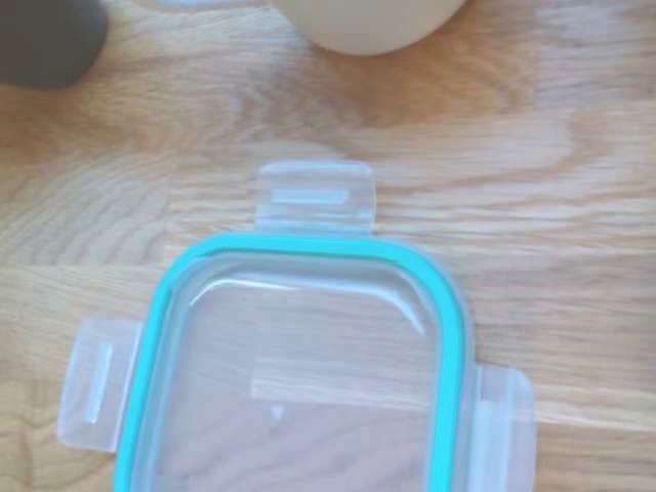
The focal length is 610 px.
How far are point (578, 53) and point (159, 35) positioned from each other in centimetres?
18.8

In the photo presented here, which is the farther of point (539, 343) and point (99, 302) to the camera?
point (99, 302)

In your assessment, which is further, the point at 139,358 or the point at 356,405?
the point at 139,358

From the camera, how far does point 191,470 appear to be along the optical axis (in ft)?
0.745

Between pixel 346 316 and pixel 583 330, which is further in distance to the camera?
pixel 346 316

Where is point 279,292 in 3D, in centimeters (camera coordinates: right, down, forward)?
(-2.2, 1.6, 23.2)

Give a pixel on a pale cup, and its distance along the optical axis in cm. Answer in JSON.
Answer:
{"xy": [364, 23], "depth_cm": 21.6}

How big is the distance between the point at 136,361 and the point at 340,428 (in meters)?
0.092

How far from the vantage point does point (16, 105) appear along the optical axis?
320 millimetres

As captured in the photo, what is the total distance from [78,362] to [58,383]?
0.015 metres

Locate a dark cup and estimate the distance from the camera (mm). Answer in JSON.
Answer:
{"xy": [46, 39], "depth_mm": 277}

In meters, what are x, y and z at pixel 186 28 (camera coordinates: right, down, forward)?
(-0.070, -0.103, 0.287)

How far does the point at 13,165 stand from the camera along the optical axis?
30.9 centimetres

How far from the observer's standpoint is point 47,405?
0.860 feet

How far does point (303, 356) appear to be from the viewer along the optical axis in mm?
221

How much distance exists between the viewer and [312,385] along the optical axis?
21.7cm

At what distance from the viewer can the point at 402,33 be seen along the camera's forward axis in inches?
8.86

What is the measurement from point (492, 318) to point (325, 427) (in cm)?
6.8

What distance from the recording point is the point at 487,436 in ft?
0.621

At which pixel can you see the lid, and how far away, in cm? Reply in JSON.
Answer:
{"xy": [298, 380], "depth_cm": 22.0}
